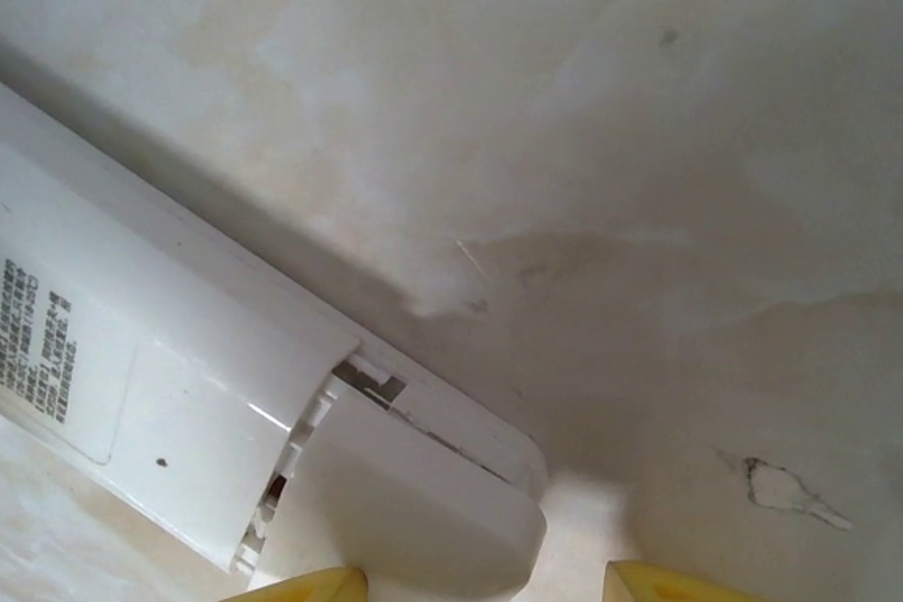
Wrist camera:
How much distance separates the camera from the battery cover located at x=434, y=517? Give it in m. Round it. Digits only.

0.09

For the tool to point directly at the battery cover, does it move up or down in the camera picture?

up

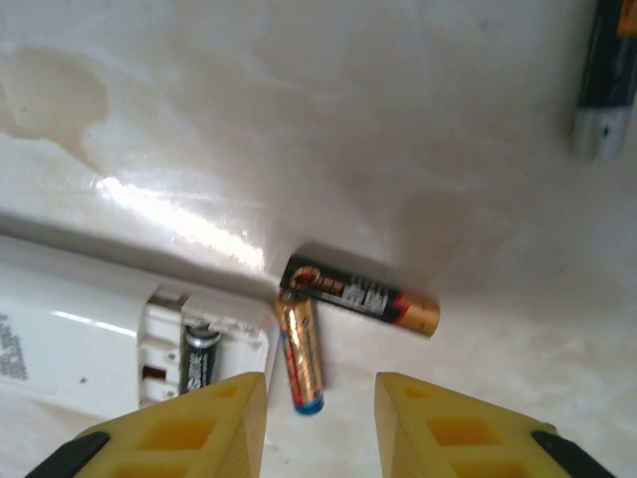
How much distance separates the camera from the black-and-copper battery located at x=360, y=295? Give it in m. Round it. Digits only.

0.10

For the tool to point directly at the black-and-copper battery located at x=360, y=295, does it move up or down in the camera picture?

up

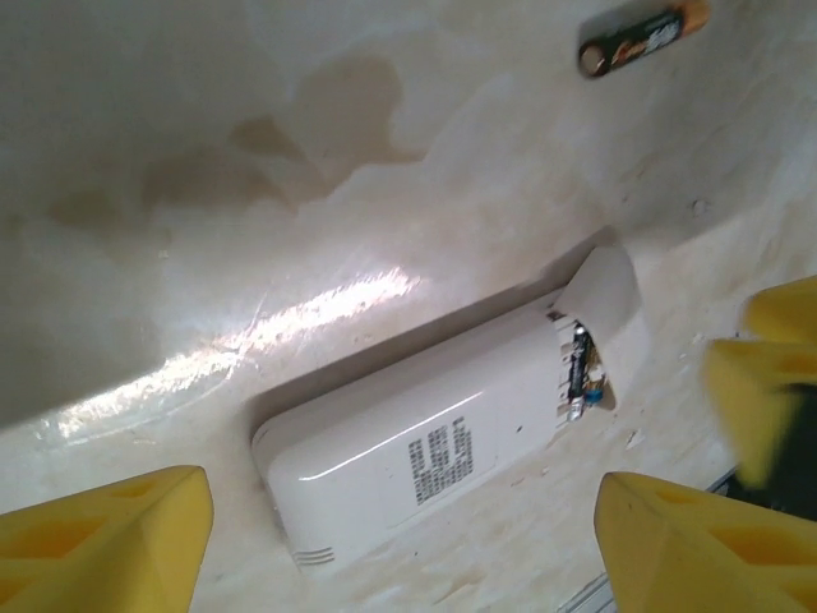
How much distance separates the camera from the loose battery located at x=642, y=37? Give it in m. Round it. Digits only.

0.13

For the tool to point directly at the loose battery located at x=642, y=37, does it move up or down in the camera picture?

up

